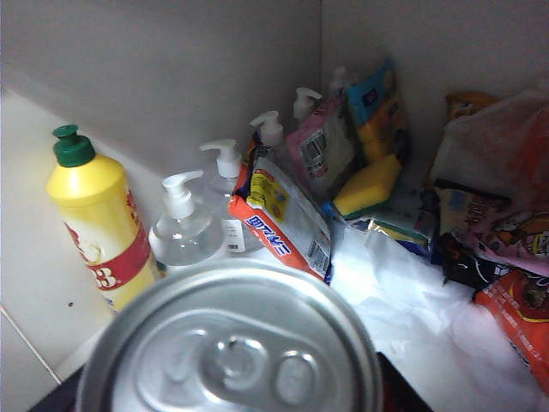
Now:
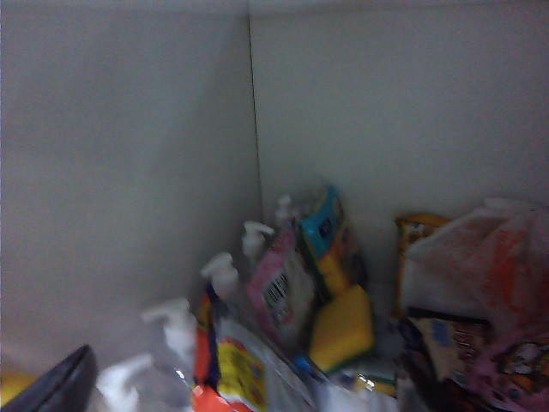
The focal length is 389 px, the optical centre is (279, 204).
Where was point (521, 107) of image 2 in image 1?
out of view
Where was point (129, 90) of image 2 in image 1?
out of view
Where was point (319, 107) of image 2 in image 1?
out of view
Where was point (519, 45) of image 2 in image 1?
out of view
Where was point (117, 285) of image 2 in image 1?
[179, 119]
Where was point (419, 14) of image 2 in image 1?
out of view
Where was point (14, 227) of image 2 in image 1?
[91, 49]
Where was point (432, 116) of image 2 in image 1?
out of view
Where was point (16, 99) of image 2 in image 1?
out of view
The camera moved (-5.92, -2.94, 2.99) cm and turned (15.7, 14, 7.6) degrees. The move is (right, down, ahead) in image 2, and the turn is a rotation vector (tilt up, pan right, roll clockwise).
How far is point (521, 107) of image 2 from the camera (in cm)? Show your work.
Match in image 1: out of view, so can't triangulate
Depth ≈ 44.1 cm
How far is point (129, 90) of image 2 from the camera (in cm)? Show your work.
Match in image 1: out of view, so can't triangulate
Depth ≈ 33.5 cm
